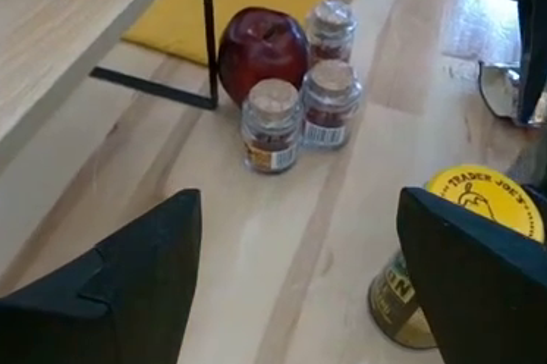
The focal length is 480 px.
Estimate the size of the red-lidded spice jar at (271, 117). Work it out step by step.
Actual size: about 6.3 cm
Edges: (271, 79), (271, 172)
Apparent size = 172 - 79 = 93 px
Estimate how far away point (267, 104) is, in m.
0.296
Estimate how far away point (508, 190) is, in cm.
19.6
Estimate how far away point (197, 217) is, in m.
0.101
